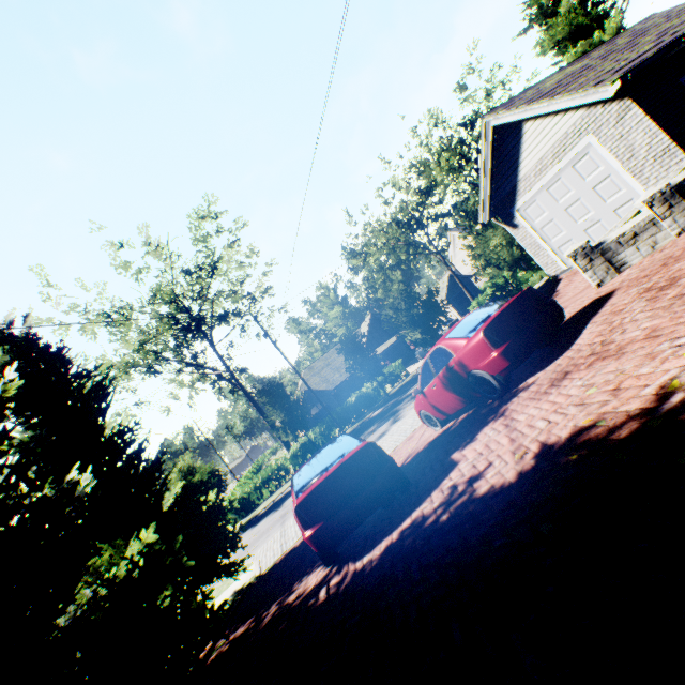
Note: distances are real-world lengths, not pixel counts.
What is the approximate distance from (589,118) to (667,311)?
28.1 feet

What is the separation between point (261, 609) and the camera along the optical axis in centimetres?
706

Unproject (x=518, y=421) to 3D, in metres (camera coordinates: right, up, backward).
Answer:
(2.37, -1.06, -4.61)

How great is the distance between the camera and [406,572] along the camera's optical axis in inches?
140

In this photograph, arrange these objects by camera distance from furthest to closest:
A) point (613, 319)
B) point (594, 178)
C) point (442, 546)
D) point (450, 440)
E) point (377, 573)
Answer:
point (594, 178), point (450, 440), point (613, 319), point (377, 573), point (442, 546)

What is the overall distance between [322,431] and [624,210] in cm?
2405

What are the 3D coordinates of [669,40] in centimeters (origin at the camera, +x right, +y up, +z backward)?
(898, 830, -941)

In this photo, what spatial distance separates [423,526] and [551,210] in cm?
1196

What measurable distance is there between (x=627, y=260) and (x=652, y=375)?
15.1 ft

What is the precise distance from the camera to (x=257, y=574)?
1202 centimetres

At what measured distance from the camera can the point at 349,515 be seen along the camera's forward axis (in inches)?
202

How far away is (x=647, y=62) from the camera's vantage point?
8.39 meters

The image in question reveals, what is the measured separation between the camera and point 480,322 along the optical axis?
255 inches

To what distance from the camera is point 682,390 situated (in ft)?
8.95

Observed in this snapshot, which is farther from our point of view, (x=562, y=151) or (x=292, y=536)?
(x=292, y=536)

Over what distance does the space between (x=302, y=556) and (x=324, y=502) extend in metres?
4.73

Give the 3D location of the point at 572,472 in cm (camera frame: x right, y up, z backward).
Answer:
(188, -106, -280)

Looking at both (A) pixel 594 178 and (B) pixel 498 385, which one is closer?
(B) pixel 498 385

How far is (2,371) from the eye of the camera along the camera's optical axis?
1015 cm

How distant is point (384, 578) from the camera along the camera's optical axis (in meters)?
3.81

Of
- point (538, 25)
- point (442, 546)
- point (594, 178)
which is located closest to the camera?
point (442, 546)

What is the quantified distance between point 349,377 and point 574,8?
3408 centimetres

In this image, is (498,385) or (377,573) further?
(498,385)
